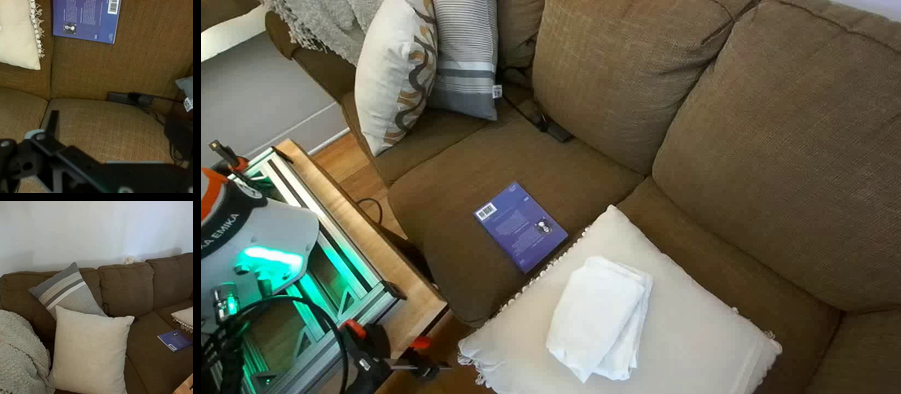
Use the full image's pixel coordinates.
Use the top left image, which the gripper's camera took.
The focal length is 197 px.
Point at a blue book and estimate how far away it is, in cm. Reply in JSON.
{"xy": [86, 21], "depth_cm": 68.8}
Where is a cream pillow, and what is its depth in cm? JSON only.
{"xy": [17, 40], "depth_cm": 65.9}
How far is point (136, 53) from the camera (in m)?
0.708
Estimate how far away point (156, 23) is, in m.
0.641
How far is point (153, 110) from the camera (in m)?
0.820
